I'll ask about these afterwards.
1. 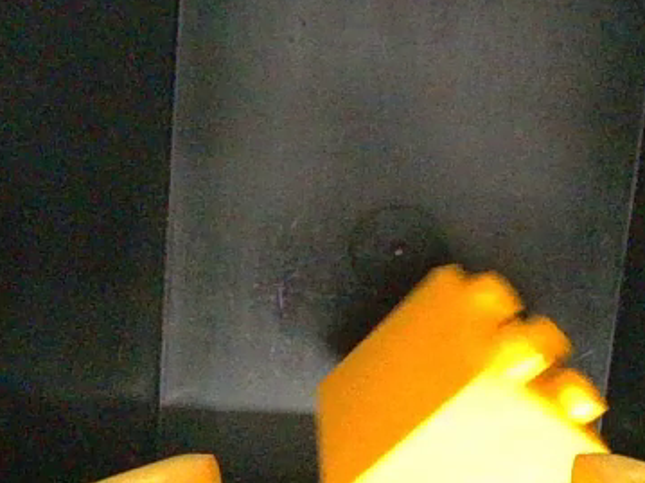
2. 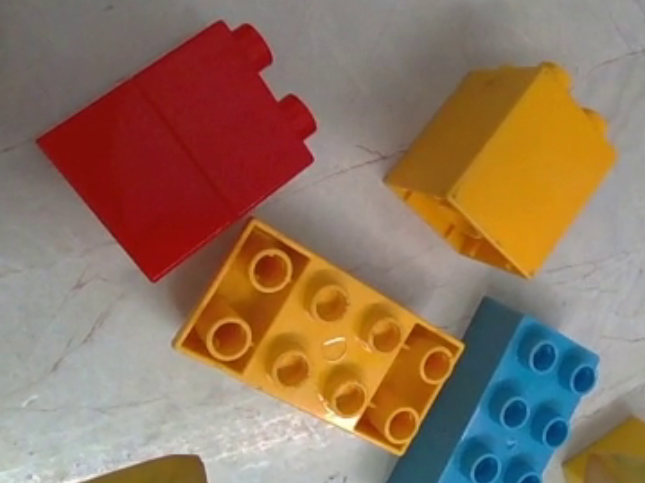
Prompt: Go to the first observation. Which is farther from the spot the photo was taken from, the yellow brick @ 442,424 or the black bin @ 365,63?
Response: the black bin

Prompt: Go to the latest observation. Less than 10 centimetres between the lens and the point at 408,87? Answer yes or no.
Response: no

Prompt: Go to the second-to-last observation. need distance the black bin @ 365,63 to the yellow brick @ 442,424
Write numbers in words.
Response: seven centimetres

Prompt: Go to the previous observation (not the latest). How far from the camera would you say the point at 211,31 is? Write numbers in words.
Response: fourteen centimetres

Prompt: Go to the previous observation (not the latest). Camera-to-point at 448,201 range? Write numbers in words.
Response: fifteen centimetres

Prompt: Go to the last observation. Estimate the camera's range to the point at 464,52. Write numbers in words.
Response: eighteen centimetres

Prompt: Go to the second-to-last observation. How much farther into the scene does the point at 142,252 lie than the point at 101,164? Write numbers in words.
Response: two centimetres

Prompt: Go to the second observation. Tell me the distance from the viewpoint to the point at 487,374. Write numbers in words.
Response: eighteen centimetres

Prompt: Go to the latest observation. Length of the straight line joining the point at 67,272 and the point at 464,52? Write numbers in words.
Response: eleven centimetres

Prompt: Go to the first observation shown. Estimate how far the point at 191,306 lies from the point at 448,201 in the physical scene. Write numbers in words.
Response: six centimetres

